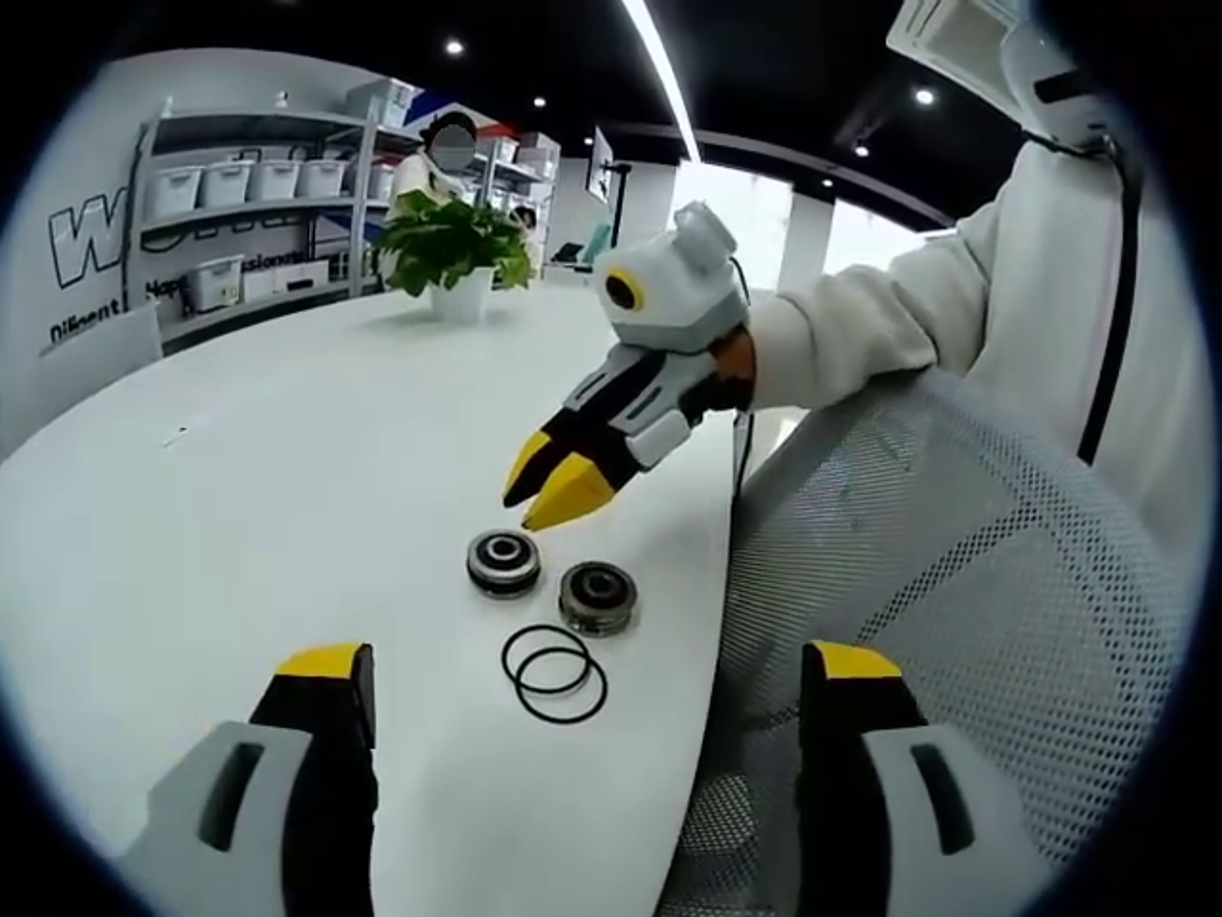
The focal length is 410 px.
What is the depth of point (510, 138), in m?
2.975
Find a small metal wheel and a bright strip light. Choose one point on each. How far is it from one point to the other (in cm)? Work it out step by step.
Small metal wheel: at (503, 558), depth ≈ 21.9 cm
Bright strip light: at (684, 123), depth ≈ 334.0 cm
Offset across the image ≈ 412.4 cm
Depth offset = 334.0 - 21.9 = 312.1 cm
Total distance = √(offset across the image² + depth offset²) = √(412.4² + 312.1²) = 517.2 cm
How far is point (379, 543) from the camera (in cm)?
23.7
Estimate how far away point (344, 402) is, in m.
0.414
